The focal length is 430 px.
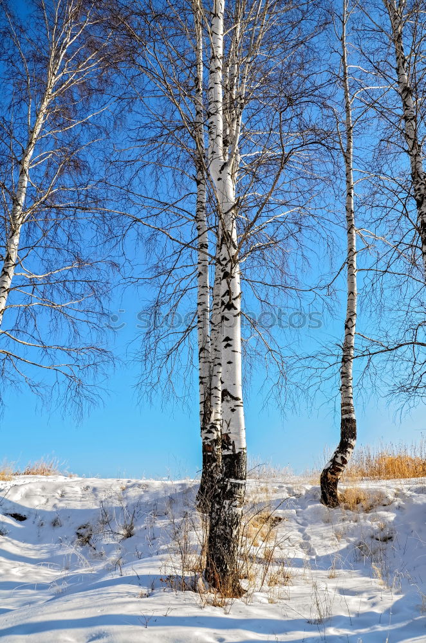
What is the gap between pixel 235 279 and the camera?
471 centimetres

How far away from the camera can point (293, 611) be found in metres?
3.65

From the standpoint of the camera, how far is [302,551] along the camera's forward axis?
242 inches

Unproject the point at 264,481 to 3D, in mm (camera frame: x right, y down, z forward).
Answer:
(1102, 3403, 9117)

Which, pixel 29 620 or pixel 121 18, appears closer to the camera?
pixel 29 620

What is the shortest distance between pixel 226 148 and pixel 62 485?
7.17 m

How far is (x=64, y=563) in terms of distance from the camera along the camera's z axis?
6.04 metres

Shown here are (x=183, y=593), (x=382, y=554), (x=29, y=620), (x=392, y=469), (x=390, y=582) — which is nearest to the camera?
(x=29, y=620)

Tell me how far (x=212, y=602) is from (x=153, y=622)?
2.25 feet

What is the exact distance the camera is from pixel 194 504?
722cm

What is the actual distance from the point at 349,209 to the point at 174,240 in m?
4.85

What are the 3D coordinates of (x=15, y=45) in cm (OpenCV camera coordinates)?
(-400, -561, 870)

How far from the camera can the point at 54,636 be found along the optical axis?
2.88 m

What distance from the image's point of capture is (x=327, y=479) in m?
7.54

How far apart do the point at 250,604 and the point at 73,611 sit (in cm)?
147

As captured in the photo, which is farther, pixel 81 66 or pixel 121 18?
pixel 81 66

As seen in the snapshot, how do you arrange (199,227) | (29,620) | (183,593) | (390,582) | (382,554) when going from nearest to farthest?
(29,620) → (183,593) → (390,582) → (382,554) → (199,227)

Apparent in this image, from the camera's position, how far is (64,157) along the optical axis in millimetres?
8398

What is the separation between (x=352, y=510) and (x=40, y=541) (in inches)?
206

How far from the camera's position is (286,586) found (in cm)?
444

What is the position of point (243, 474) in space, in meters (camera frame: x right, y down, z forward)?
(0.30, 1.51, 4.25)

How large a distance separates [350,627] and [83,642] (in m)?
2.11

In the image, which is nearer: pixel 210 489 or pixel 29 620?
pixel 29 620
